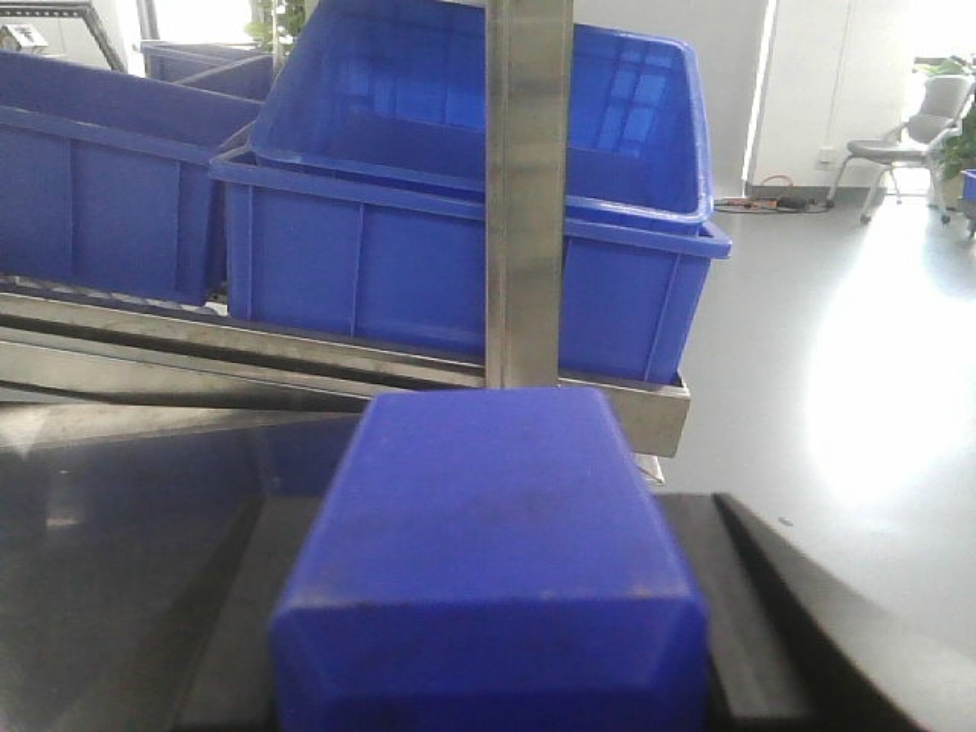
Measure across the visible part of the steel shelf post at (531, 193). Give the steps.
Actual span ≈ 6.7 cm
Endpoints: (485, 193), (565, 193)
Span in the image = 565 - 485 = 80 px
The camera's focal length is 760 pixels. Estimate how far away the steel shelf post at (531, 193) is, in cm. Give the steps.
Distance = focal length · actual span / span in the image = 760 · 6.7 / 80 = 63.6 cm
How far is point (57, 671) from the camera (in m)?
0.393
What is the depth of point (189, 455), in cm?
61.4
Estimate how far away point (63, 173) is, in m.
0.780
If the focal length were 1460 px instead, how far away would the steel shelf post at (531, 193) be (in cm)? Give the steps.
Distance = focal length · actual span / span in the image = 1460 · 6.7 / 80 = 122.3 cm
